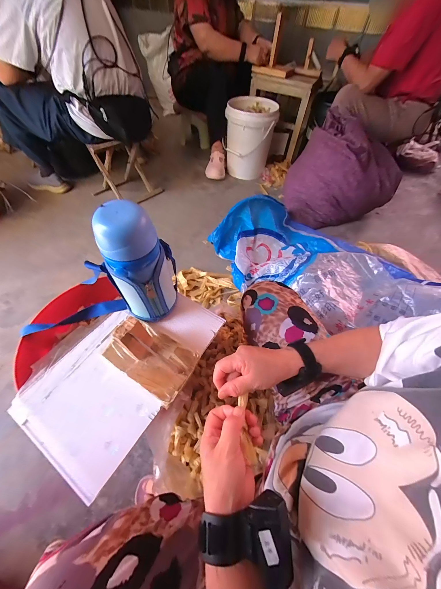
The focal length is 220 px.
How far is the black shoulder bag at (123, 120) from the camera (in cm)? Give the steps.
Opposite edges: (89, 113), (151, 113)
Actual span ≈ 26.8 cm
Span in pixels = 151 - 89 = 62 px
Distance from the camera = focal length × actual span / span in pixels = 220 × 26.8 / 62 = 95.1 cm
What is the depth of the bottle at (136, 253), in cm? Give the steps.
Opposite edges: (133, 202), (134, 316)
Actual span ≈ 18.0 cm
Span in pixels = √((134 - 133)² + (316 - 202)²) = 114 px
Distance from the camera = focal length × actual span / span in pixels = 220 × 18.0 / 114 = 34.7 cm
